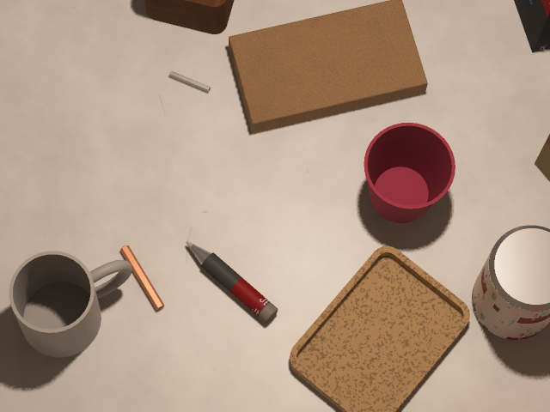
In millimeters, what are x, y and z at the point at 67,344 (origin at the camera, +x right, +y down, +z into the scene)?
(-176, 118, 1473)

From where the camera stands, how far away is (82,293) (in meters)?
1.527

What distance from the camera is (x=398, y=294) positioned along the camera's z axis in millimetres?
1536

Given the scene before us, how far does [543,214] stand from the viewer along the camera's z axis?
5.142 feet

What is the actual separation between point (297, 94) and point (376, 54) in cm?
8.3

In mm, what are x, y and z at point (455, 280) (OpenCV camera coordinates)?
(160, 66, 1545)

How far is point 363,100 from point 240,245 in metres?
0.174

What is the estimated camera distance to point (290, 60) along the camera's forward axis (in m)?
1.579

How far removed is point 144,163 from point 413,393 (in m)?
0.318

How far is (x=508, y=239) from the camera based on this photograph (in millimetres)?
1443

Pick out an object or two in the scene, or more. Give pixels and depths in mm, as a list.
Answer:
- marker [235,283]: 1521 mm

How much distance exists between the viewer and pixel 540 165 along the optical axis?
157.0cm

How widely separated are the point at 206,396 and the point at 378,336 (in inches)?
6.28

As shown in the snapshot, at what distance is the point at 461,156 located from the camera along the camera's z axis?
1.582 metres

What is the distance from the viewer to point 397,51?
5.200 ft
